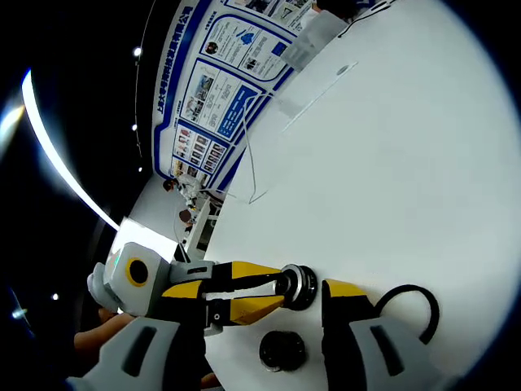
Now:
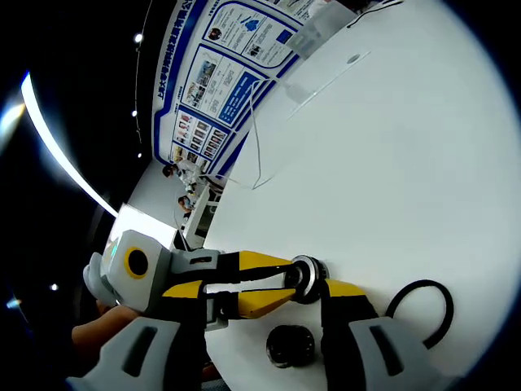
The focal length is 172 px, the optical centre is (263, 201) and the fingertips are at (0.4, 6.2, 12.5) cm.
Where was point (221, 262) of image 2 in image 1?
[216, 272]
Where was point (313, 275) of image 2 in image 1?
[300, 283]
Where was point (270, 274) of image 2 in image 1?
[261, 282]
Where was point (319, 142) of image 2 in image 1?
[308, 157]
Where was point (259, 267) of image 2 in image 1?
[250, 276]
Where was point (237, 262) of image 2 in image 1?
[230, 272]
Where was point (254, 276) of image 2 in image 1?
[246, 284]
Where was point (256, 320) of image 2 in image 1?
[248, 326]
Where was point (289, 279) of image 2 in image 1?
[279, 287]
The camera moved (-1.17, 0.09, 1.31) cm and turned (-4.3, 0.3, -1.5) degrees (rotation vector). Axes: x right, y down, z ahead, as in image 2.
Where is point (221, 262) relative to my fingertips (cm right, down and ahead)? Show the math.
In image 1: (216, 272)
Lens distortion: small
Without the rotation = (216, 272) rotated by (4.3, -0.3, 1.5) degrees = (215, 256)
Parallax in x = 215 - 221 = -6 px, too small to triangulate
Estimated depth: about 15.3 cm
Right of the camera: about -4.0 cm
Down from the camera: about 5.8 cm
Offset = (right, down, depth) - fingertips = (-4.0, 5.8, 15.3) - (0.4, 6.2, 12.5) = (-4.4, -0.4, 2.8) cm
Between the fingers? no
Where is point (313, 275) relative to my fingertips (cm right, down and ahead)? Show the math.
In image 1: (300, 283)
Lens distortion: too large to triangulate
Estimated depth: about 12.3 cm
Right of the camera: about 3.9 cm
Down from the camera: about 5.9 cm
Offset = (right, down, depth) - fingertips = (3.9, 5.9, 12.3) - (0.4, 6.2, 12.5) = (3.5, -0.3, -0.2) cm
Between the fingers? maybe
